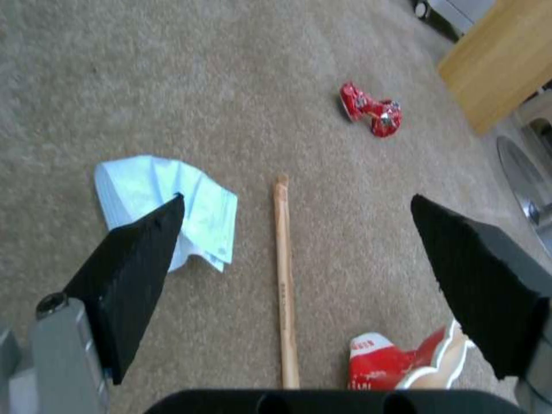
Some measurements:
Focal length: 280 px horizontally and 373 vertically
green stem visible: NO
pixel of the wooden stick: <286, 282>
